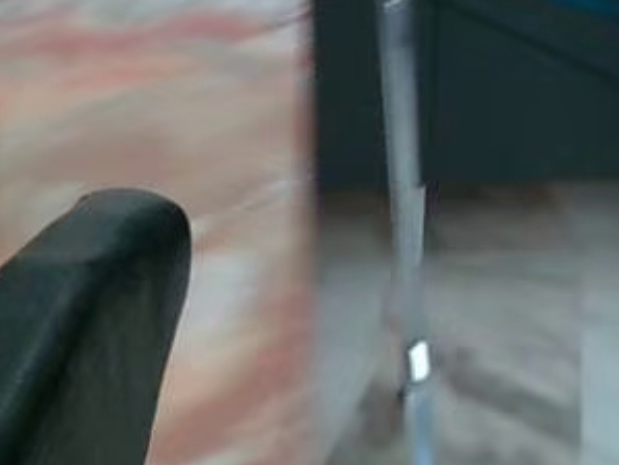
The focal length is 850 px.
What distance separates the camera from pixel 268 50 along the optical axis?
424mm

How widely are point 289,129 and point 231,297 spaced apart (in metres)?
0.111

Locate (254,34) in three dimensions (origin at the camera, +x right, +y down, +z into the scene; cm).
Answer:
(-2.8, -10.4, 44.3)

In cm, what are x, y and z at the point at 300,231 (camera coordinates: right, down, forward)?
(-0.2, -0.1, 28.7)

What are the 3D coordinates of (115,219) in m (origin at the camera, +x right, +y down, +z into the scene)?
(-0.020, -0.002, 0.092)

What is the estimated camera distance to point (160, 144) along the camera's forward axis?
1.132ft

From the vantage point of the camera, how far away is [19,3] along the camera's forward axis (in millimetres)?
496

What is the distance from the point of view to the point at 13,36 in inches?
17.84

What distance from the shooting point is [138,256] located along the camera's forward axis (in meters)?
0.088

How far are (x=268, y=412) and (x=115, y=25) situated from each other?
0.301 meters

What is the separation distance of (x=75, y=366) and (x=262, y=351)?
0.170m

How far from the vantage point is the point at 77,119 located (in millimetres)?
368

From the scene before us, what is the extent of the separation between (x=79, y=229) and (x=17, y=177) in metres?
0.257

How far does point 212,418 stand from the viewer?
0.221m

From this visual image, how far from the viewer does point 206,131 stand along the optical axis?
1.154 feet

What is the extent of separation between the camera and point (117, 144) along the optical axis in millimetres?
347

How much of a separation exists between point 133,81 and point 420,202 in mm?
422

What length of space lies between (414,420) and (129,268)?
2.533 ft
